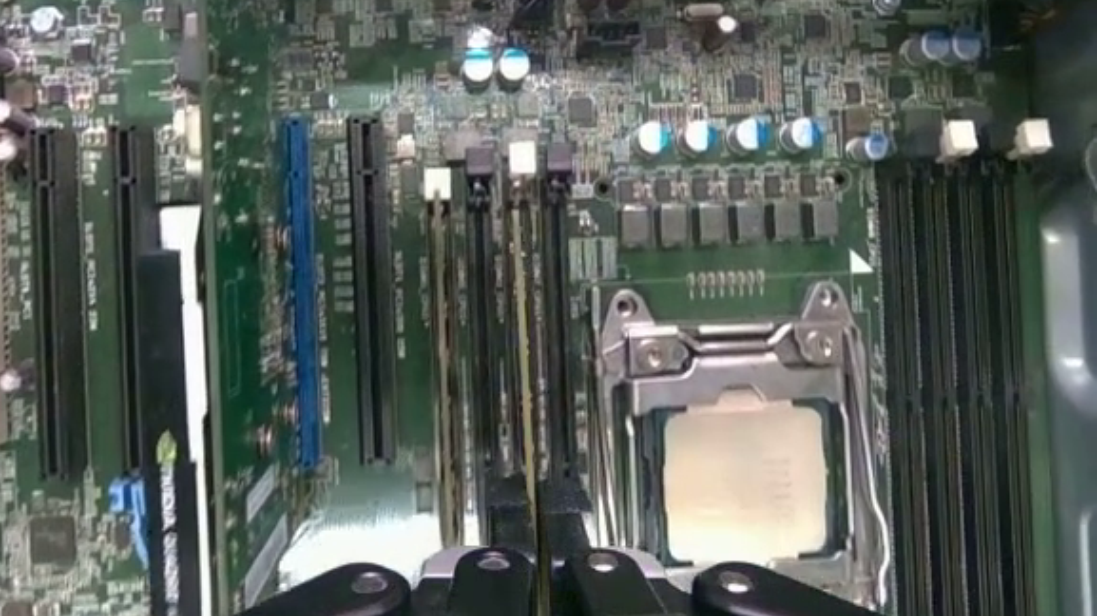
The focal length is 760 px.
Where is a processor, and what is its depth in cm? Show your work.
Pixel: (753, 485)
Edges: (664, 477), (826, 477)
Size in the image = 826 − 664 = 162 px
Real size ≈ 4.3 cm
Depth = focal length × real size / size in the image = 760 × 4.3 / 162 = 20.2 cm
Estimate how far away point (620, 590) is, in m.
0.105
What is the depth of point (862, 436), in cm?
20.1
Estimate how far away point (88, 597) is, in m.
0.196
